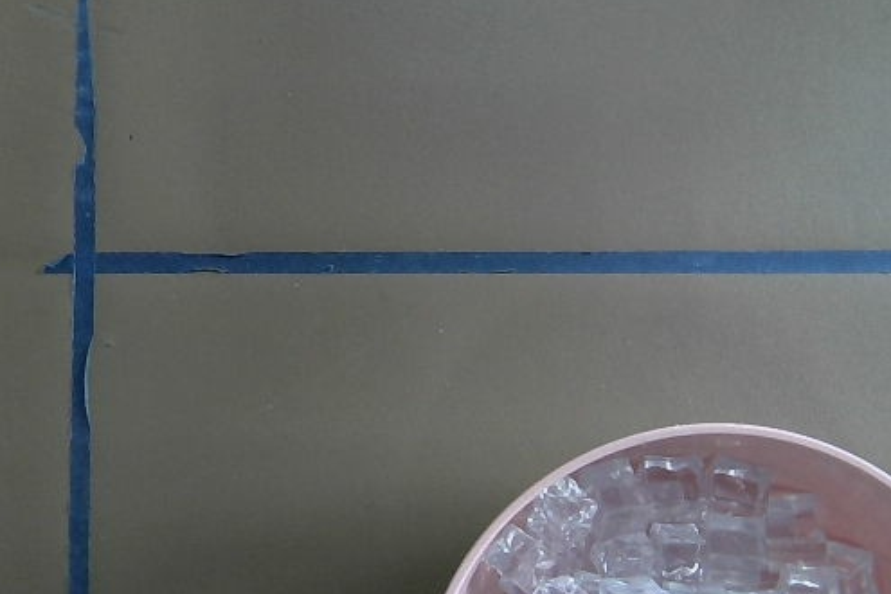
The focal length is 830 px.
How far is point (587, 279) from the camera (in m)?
0.376
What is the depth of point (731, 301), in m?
0.373
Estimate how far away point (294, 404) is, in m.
0.381
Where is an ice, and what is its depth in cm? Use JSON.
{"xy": [677, 542], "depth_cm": 32.4}
